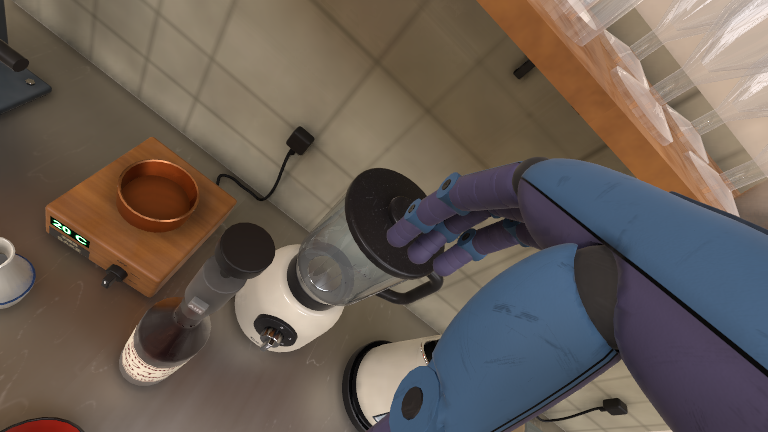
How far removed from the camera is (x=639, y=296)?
68mm

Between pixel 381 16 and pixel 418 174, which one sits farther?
pixel 418 174

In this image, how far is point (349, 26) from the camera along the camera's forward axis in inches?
20.06

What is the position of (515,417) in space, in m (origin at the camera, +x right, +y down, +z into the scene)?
(0.030, 0.046, 0.086)

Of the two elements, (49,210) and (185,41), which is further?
(185,41)

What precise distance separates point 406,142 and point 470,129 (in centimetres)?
10.3

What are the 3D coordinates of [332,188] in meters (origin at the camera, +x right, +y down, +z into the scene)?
(-0.097, -0.052, 0.716)

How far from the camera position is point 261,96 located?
63.1 cm

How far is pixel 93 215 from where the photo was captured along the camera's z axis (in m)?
0.515

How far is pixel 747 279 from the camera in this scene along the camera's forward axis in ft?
0.190

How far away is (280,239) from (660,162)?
0.655 meters

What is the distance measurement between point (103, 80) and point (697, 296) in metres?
0.896

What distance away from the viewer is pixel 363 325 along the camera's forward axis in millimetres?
797

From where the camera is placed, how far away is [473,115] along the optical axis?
535 mm

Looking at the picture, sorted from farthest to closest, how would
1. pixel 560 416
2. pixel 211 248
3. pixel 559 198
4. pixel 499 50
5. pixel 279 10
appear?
pixel 560 416 → pixel 211 248 → pixel 279 10 → pixel 499 50 → pixel 559 198

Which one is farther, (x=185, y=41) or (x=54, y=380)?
(x=185, y=41)

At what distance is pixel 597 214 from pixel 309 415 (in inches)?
26.80

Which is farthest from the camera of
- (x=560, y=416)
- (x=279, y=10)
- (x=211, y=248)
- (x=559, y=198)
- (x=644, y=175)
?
(x=560, y=416)

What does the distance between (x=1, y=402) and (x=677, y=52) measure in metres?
0.869

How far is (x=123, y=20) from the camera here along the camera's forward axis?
62.0cm

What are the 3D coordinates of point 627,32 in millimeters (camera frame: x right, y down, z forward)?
(268, -202, 417)

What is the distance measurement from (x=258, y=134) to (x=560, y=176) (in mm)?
658

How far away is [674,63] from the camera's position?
422 millimetres
